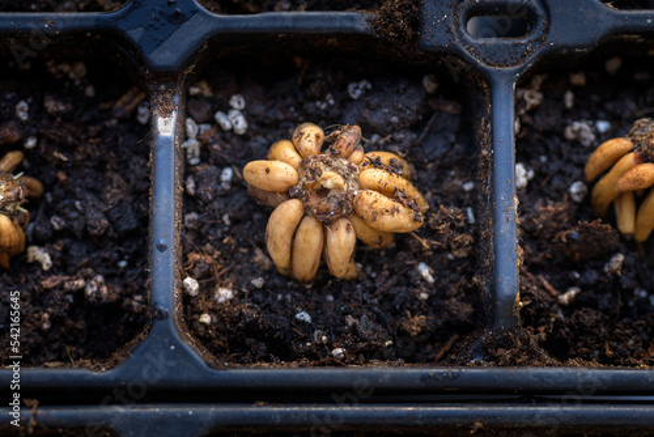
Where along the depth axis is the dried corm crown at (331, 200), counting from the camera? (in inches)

6.1 in

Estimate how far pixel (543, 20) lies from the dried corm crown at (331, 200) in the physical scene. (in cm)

5.2 cm

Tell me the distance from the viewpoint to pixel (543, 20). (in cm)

16.4 cm

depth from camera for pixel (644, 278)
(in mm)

169 mm

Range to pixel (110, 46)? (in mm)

164 mm

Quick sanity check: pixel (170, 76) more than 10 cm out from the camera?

Yes

